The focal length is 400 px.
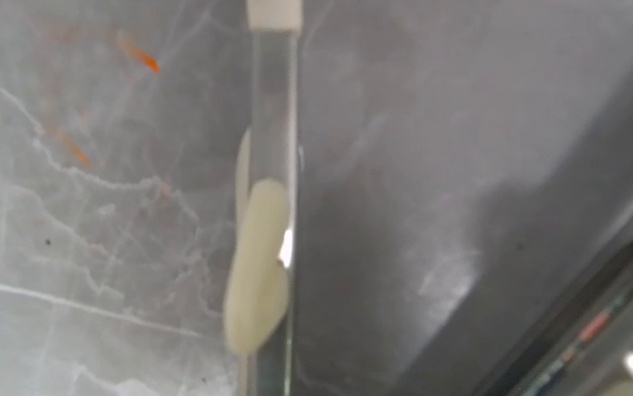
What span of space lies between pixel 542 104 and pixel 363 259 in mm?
40

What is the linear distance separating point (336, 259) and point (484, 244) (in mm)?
29

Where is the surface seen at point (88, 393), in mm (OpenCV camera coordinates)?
(-60, 48, 92)

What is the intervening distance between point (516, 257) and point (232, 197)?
0.187 ft

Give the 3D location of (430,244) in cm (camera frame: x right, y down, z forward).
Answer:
(2.2, 0.9, 8.3)

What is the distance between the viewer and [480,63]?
0.254 feet

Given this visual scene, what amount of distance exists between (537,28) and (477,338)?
55 millimetres

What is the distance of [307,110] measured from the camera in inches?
3.13

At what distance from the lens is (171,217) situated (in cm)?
8.4

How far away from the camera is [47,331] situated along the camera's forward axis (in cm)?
9.0

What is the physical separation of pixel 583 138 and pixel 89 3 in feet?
0.32

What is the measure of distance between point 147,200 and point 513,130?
0.07 m

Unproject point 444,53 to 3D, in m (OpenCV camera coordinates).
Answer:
(0.022, -0.023, 0.077)

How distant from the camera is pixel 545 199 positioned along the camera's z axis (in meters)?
0.08

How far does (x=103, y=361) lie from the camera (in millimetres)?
91

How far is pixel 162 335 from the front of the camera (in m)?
0.09

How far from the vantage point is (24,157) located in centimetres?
8.3

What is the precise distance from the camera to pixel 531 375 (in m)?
0.08
